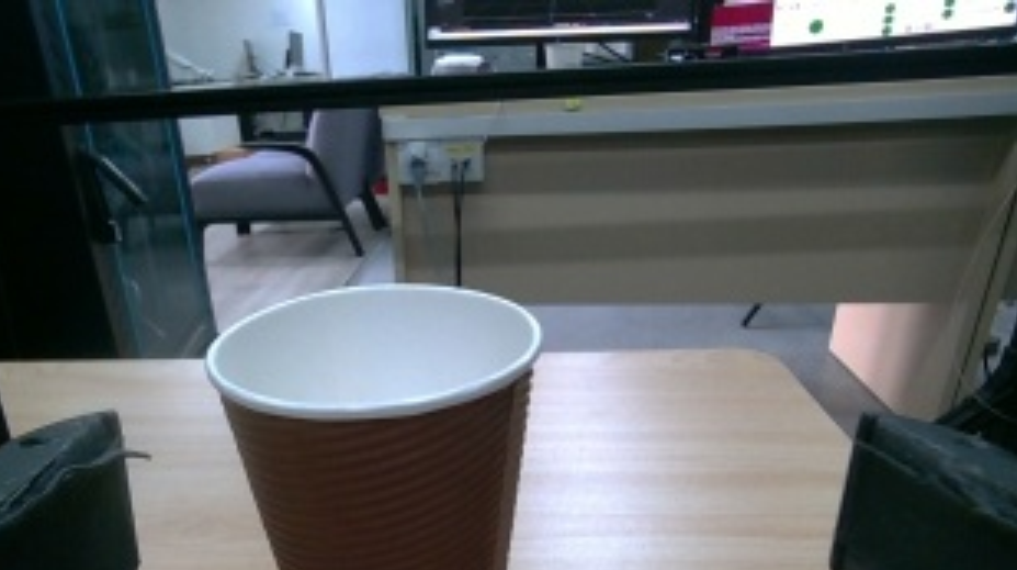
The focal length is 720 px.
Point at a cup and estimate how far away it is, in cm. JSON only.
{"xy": [373, 495], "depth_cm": 16.5}
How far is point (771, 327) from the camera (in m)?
2.207
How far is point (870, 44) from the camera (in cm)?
154.8
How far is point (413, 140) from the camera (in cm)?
141.1
